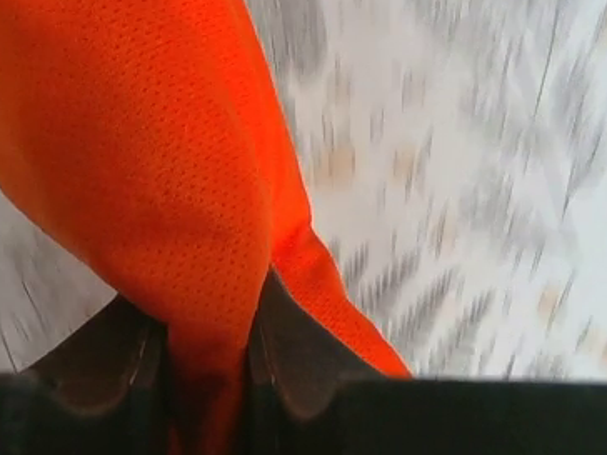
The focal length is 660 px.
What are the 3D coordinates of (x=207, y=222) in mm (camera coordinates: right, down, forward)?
(-14, -1, 96)

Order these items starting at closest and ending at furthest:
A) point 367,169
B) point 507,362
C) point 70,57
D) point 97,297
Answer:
point 70,57 < point 97,297 < point 367,169 < point 507,362

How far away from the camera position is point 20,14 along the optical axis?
0.288 ft

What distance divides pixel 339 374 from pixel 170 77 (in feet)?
0.157

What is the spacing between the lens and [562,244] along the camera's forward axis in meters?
0.271

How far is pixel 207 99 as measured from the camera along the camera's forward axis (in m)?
0.097

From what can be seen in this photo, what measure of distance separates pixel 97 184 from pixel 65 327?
0.130 metres

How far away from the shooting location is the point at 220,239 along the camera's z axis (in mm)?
97

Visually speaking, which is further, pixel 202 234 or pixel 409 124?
pixel 409 124

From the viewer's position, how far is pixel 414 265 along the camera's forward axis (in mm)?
250

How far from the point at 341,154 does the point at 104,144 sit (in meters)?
0.142

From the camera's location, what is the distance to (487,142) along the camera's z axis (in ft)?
0.814

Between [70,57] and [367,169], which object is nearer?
[70,57]

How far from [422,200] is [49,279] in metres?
0.133

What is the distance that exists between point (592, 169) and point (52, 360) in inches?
9.37

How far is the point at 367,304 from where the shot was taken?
0.809 ft

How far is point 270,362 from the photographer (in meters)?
0.085

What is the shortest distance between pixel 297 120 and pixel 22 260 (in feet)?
0.330

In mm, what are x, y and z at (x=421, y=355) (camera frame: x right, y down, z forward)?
(43, 48, 260)

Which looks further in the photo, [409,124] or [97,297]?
[409,124]

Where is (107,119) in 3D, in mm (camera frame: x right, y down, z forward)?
(-29, -16, 92)

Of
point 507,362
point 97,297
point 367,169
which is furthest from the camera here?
point 507,362

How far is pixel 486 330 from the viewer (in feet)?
0.879
